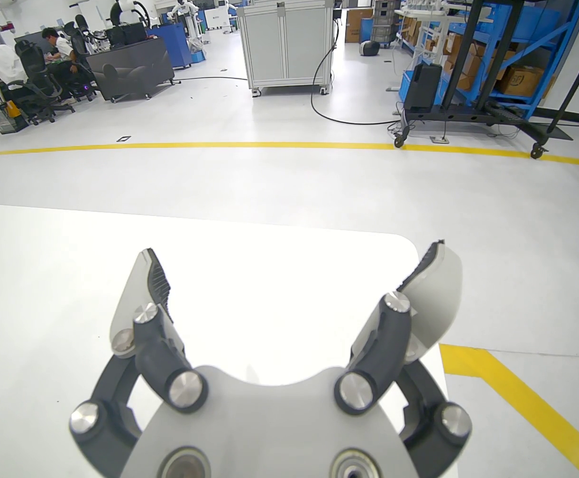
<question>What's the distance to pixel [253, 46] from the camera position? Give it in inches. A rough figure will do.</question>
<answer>88 inches</answer>
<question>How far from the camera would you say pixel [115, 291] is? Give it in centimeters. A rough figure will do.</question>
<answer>32 centimeters</answer>
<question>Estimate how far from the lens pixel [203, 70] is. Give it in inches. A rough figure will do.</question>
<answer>140 inches</answer>
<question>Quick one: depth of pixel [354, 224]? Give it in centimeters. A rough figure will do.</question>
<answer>118 centimeters</answer>
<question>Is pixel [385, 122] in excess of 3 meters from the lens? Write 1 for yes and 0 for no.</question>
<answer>0</answer>
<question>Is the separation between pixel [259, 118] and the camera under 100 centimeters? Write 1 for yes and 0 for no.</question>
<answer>0</answer>
